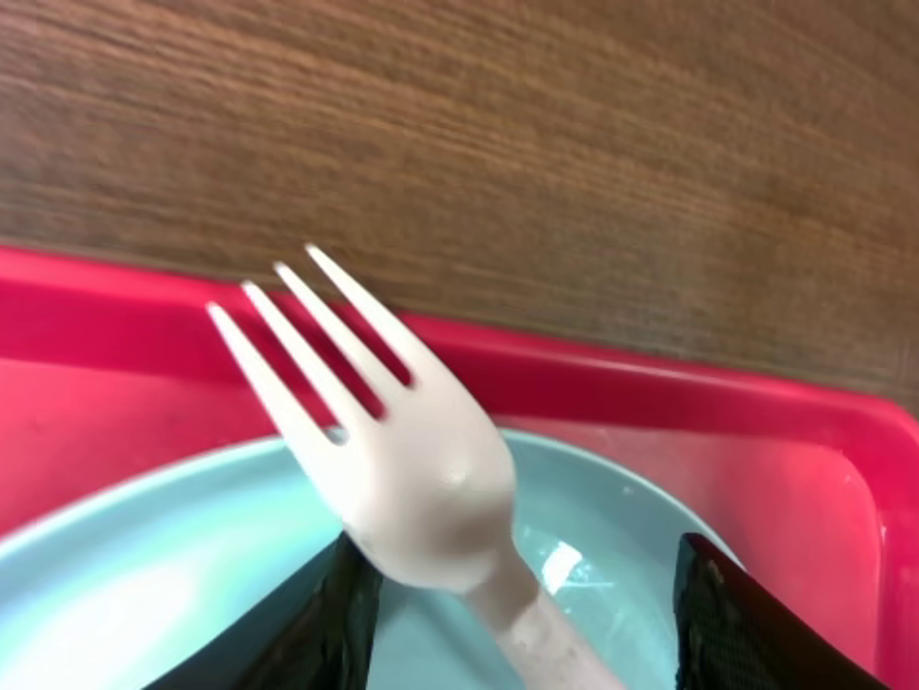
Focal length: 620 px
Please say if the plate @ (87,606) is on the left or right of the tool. Should be left.
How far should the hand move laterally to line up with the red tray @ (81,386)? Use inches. Best guess: 2.6 in to the left.
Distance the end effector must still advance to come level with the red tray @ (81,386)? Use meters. Roughly 0.008 m ahead of the tips.
